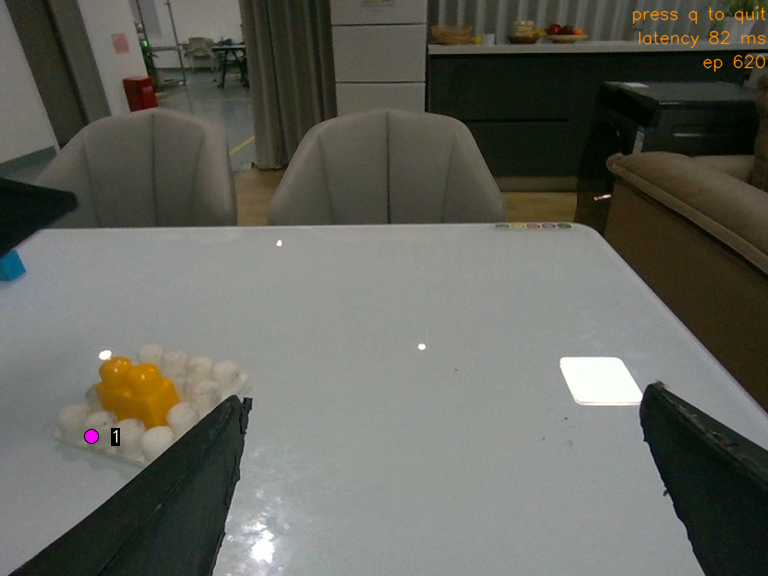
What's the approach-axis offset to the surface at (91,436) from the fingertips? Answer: 22.2cm.
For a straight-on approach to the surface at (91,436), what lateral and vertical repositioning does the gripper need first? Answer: Left 26.8cm / down 24.9cm.
